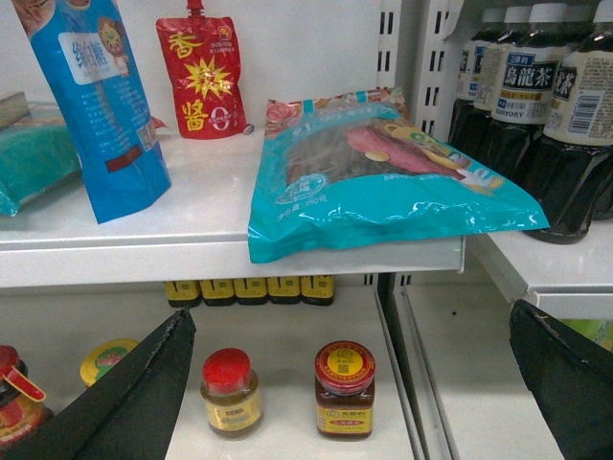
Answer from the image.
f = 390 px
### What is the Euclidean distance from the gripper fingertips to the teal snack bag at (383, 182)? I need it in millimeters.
196 mm

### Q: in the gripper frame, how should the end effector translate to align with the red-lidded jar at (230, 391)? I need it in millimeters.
left: 100 mm; down: 295 mm

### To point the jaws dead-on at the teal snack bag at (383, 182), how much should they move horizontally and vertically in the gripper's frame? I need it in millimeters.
right: 44 mm; down: 37 mm

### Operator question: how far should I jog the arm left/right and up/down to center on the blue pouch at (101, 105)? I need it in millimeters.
left: 166 mm; up: 11 mm

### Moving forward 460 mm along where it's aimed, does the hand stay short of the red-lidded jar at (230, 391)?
no

